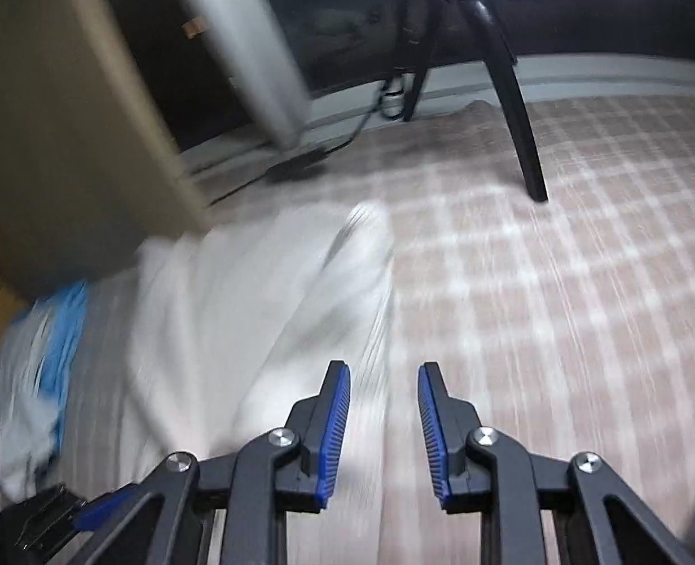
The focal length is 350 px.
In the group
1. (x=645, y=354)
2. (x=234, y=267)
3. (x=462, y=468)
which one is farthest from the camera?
(x=234, y=267)

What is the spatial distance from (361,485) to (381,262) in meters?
0.148

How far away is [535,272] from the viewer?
0.209m

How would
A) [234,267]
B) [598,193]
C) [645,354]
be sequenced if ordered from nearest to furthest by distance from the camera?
1. [645,354]
2. [598,193]
3. [234,267]

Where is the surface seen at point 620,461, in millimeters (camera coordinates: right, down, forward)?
(152, 103, 132)

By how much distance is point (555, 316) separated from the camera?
190 mm

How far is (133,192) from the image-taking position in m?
0.299

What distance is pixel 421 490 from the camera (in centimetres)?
16.7

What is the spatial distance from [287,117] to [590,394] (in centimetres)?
40.2

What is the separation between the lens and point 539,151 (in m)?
0.258

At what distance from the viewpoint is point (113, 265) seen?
14.76 inches

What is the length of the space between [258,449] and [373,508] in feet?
0.418

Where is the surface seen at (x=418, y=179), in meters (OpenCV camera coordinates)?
(0.061, -0.090, 0.287)

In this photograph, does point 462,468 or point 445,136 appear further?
point 445,136

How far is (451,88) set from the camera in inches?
13.18

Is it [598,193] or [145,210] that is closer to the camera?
[598,193]

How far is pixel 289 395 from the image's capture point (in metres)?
0.205

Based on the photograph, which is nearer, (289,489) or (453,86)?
(289,489)

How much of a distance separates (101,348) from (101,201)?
0.165 metres

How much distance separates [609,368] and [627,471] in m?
0.066

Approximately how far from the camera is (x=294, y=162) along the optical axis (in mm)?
352

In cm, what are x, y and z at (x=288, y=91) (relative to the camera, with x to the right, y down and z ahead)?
(-7.5, -22.7, 36.7)

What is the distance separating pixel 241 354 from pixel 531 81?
0.411 m
